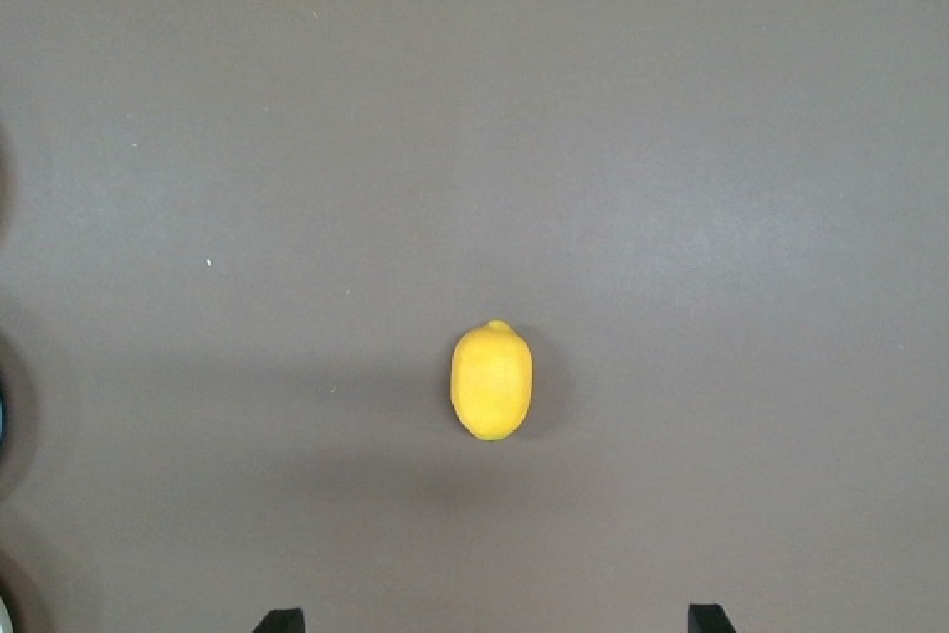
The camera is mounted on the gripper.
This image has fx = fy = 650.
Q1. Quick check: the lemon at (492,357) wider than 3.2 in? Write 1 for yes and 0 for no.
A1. 0

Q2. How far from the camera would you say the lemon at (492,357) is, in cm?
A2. 47.8

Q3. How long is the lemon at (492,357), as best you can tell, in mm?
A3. 90

